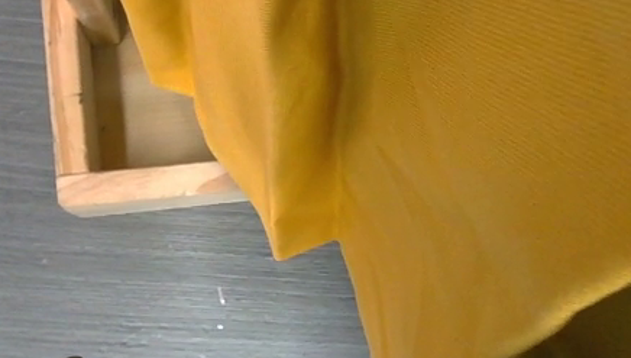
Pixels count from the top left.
The estimated depth of the spot at pixel (521,205) from the camera is 98 mm.
Measured from the camera, the closer of the spot at pixel (9,270) and the spot at pixel (479,125) is the spot at pixel (479,125).
In camera coordinates, the spot at pixel (501,73) has a depth of 97 mm.
The distance between the lens and the spot at pixel (544,52) is 87 mm.
The spot at pixel (595,132) is at a depth of 81 mm.
The vector from the spot at pixel (9,270) to the spot at pixel (501,73) has a length of 316 mm.
